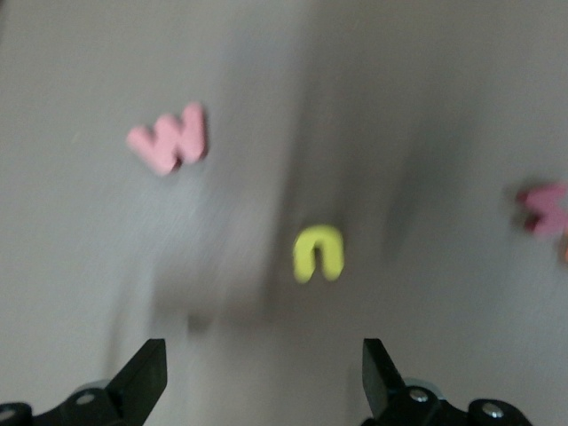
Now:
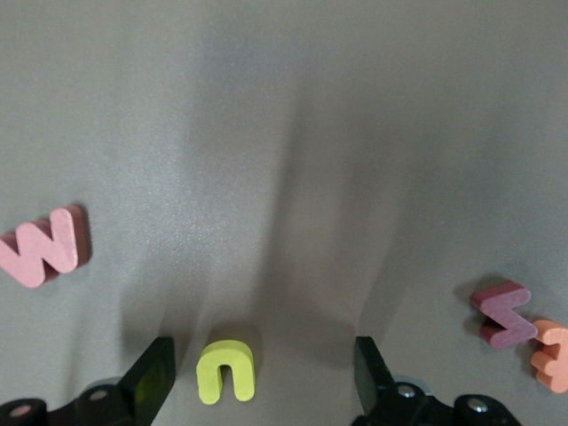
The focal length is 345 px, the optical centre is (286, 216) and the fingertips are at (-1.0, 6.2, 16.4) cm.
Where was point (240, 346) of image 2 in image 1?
[329, 231]
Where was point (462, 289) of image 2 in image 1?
[509, 189]
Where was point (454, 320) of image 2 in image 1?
[503, 216]
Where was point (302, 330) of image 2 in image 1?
[378, 220]
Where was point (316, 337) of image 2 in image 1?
[389, 227]
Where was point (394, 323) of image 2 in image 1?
[451, 218]
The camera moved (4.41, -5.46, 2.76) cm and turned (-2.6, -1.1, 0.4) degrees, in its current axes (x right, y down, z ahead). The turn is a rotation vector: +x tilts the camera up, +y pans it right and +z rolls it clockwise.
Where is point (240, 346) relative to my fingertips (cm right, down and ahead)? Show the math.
Match in image 1: (329, 231)
Lens distortion: small
Without the rotation = (329, 231) rotated by (2.6, 1.1, -0.4) degrees = (336, 215)
Shift in y = 215 - 346 = -131 px
Pixels from centre = 215 - 216 = -1 px
Depth = (focal length · move down - pixels from centre · move ahead) / shift = (345 · (-5.46) - (-1) · 2.76) / (-131) = (-1883.7 - (-2.76)) / (-131) = -1880.94 / (-131) = 14.4 cm
Right of the camera = (x - centre x) · depth / focal length = (240 - 286) · 14.4 / 345 = -1.9 cm
Down from the camera = (y - centre y) · depth / focal length = (346 - 216) · 14.4 / 345 = 5.4 cm
Offset = (right, down, depth) - fingertips = (-1.9, 5.4, 14.4) - (-1.0, 6.2, 16.4) = (-0.9, -0.8, -2.0) cm
If I closed now, would that point be between the fingertips? yes
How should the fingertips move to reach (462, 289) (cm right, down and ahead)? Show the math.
Match in image 1: (509, 189)
Lens distortion: small
Without the rotation = (509, 189) rotated by (2.6, 1.1, -0.4) degrees = (519, 171)
Shift in y = 171 - 289 = -118 px
Pixels from centre = 171 - 216 = -45 px
Depth = (focal length · move down - pixels from centre · move ahead) / shift = (345 · (-5.46) - (-45) · 2.76) / (-118) = (-1883.7 - (-124.2)) / (-118) = -1759.5 / (-118) = 14.9 cm
Right of the camera = (x - centre x) · depth / focal length = (462 - 286) · 14.9 / 345 = 7.6 cm
Down from the camera = (y - centre y) · depth / focal length = (289 - 216) · 14.9 / 345 = 3.2 cm
Offset = (right, down, depth) - fingertips = (7.6, 3.2, 14.9) - (-1.0, 6.2, 16.4) = (8.6, -3.0, -1.5) cm
If I closed now, would that point be between the fingertips? no
